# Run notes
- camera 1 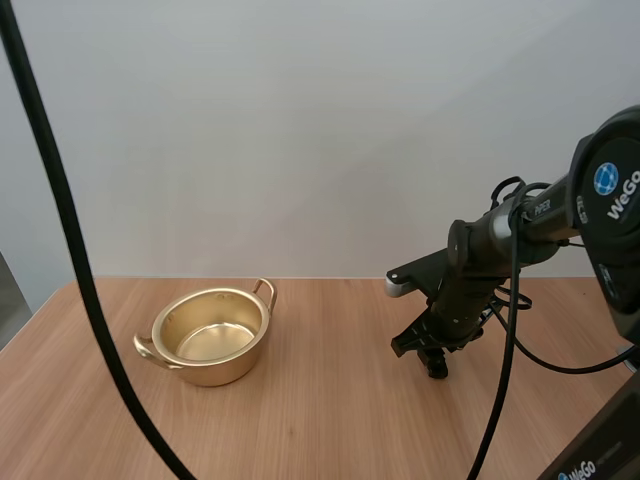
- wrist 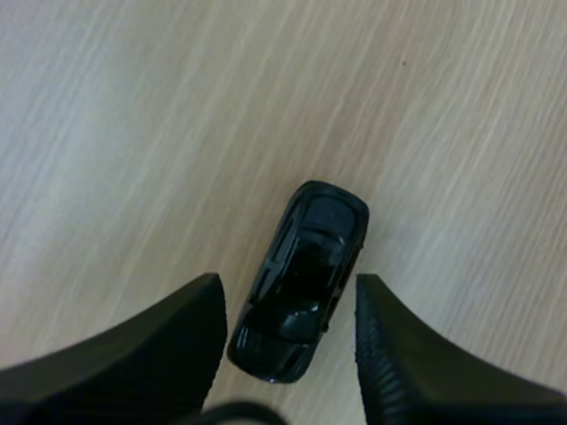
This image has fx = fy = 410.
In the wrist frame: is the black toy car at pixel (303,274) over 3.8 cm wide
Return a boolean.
false
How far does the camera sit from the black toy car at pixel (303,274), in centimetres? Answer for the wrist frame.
12.6 cm
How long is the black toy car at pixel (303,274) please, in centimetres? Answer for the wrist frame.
6.6 cm
